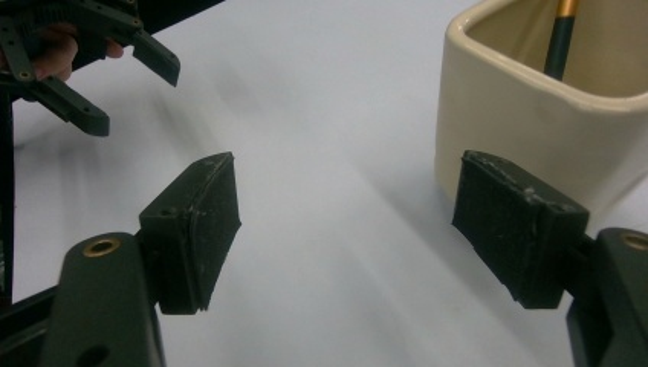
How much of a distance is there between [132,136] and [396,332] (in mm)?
293

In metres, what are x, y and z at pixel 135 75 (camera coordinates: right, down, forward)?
(-0.221, -0.126, 0.387)

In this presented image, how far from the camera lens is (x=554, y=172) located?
0.407 ft

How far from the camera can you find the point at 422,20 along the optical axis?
13.39 inches

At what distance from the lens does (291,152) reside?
0.866 feet

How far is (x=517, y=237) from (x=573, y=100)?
5.3cm

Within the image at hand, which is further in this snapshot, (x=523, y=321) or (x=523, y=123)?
(x=523, y=321)

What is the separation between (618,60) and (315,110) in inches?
7.77

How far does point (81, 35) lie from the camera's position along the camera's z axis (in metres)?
0.250

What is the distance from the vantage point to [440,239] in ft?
0.640

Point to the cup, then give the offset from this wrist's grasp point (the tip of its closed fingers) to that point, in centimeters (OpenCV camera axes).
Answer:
(537, 107), offset (6.3, -3.2, -0.1)

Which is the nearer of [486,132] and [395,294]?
[486,132]

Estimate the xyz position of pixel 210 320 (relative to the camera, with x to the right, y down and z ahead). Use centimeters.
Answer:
(-6.7, 8.1, 19.4)

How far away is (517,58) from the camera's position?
17.4 cm

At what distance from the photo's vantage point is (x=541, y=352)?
0.152 meters

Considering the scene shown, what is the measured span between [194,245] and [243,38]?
1.213ft

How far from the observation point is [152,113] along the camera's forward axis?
334 mm

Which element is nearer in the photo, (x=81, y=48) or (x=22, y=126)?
(x=81, y=48)
